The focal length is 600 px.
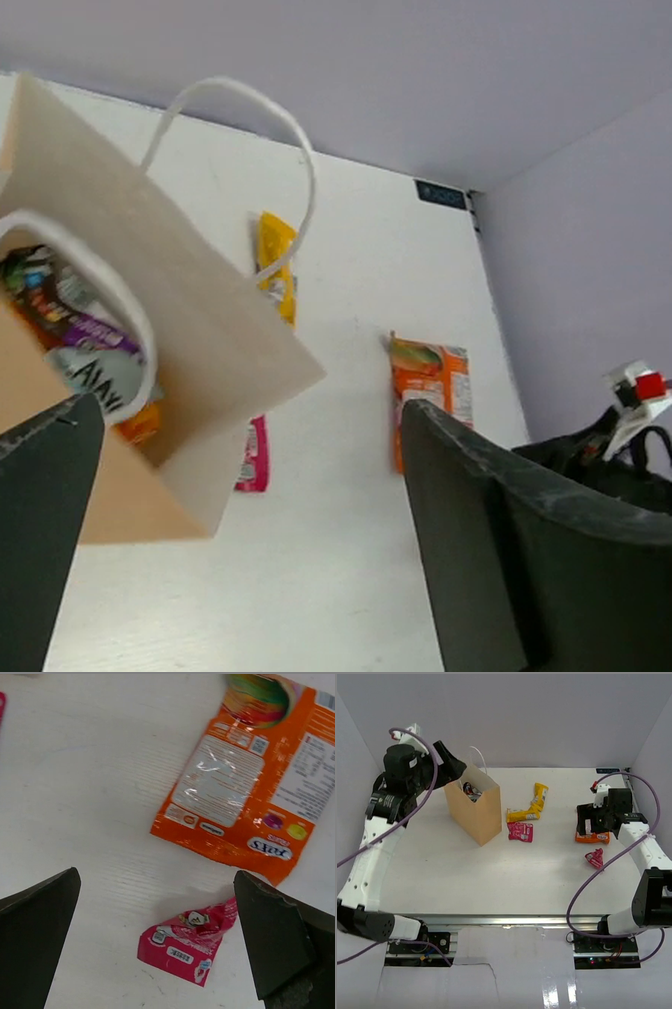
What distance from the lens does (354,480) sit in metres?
0.652

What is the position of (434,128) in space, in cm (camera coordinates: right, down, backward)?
(12.4, -26.5, -77.9)

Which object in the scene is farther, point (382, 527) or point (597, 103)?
point (597, 103)

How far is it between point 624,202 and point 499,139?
0.181m

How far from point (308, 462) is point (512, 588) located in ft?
1.798

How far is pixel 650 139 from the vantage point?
0.805 metres

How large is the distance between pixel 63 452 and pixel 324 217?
64.3cm

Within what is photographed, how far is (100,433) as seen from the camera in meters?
0.150

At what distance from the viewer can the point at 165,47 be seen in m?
0.556

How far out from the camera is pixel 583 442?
1.672ft

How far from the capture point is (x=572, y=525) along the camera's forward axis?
73 millimetres

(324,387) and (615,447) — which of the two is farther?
(324,387)

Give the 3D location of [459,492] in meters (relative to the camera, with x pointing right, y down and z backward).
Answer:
(0.021, 0.028, -0.108)

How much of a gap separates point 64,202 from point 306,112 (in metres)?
0.444

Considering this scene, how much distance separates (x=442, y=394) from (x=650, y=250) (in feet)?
1.095

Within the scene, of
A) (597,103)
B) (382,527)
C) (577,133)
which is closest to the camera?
(382,527)

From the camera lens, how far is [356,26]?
1.912 feet

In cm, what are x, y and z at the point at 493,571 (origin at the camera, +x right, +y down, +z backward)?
(2.3, 3.5, -9.2)

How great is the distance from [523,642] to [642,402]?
0.454 meters

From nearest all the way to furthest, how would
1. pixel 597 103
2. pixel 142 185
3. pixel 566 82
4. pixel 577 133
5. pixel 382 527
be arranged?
pixel 142 185
pixel 382 527
pixel 566 82
pixel 597 103
pixel 577 133

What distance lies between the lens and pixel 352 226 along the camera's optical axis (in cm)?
76.7

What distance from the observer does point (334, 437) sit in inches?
25.64

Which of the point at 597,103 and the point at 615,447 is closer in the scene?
the point at 615,447
